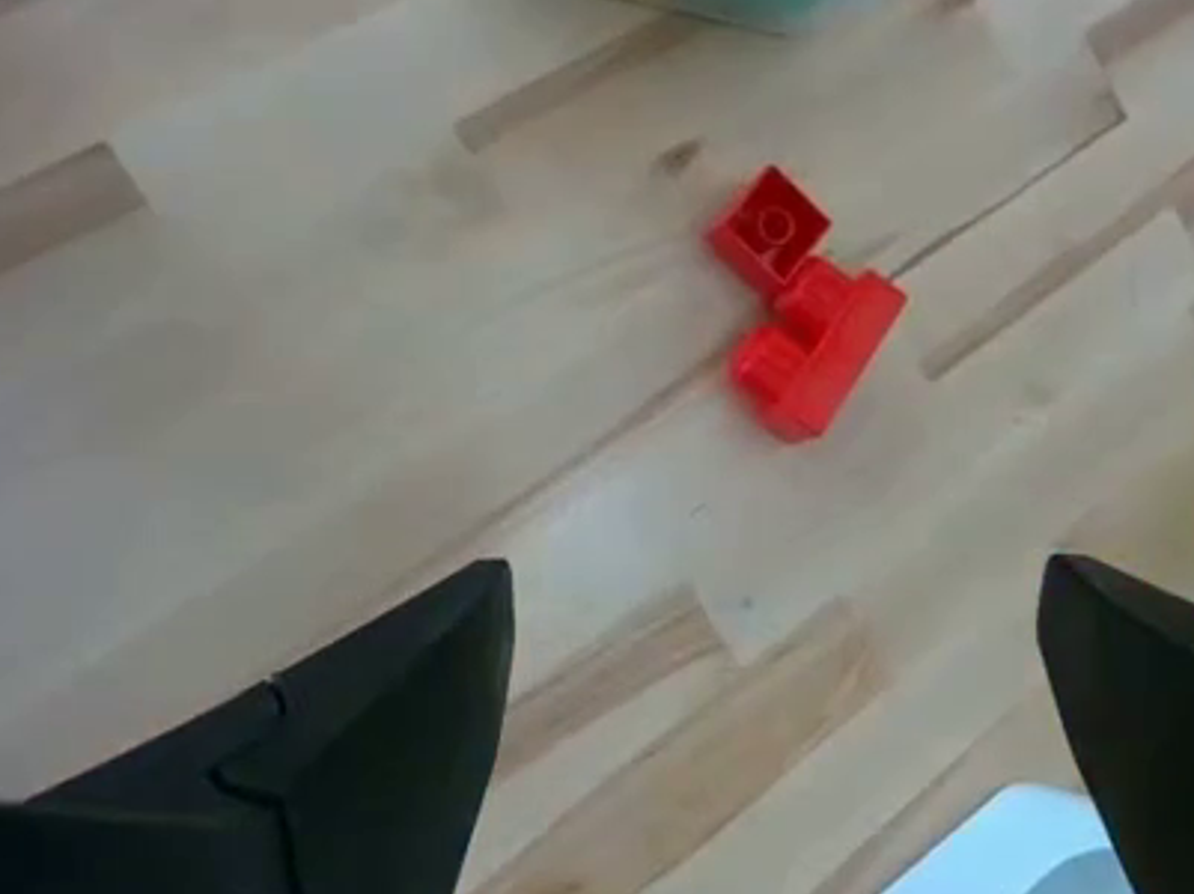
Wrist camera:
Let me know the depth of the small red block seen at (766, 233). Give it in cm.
35.3 centimetres.
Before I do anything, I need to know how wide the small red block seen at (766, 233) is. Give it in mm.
My estimate is 39 millimetres.
